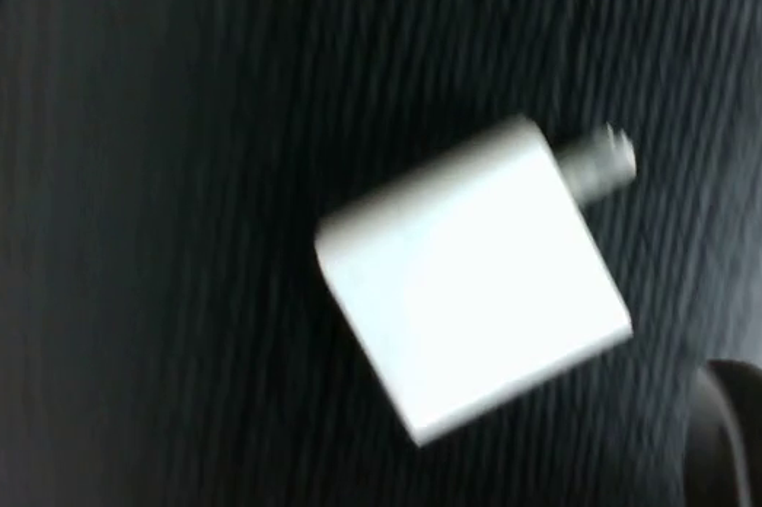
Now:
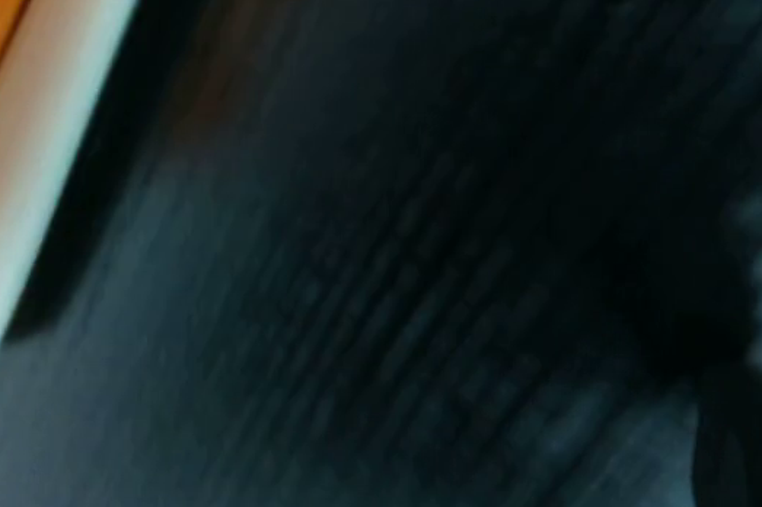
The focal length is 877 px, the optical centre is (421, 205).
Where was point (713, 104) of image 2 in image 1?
[53, 9]
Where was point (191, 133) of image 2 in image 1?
out of view
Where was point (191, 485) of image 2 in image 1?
out of view
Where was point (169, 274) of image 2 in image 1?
out of view
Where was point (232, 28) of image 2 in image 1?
out of view
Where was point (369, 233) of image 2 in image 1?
out of view
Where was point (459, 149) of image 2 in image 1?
out of view
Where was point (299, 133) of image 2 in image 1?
out of view
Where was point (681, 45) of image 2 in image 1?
out of view
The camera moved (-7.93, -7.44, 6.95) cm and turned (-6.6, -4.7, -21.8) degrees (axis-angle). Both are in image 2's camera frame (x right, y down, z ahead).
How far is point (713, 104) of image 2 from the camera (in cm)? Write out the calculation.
Same point in image 1: (53, 9)
Lens distortion: small
Corrected for the turn = (53, 9) rotated by (6.6, 4.7, 21.8) degrees = (239, -204)
Disparity in x = 239 - 713 = -474 px
Pixels from centre = 239 - 421 = -182 px
Depth = (focal length · move right - pixels from centre · move ahead) / disparity = (877 · (-7.93) - (-182) · 6.95) / (-474) = (-6954.61 - (-1264.9)) / (-474) = -5689.71 / (-474) = 12.0 cm
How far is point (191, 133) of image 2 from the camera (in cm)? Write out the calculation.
Same point in image 1: out of view, so can't triangulate
Depth by eye ≈ 13.6 cm
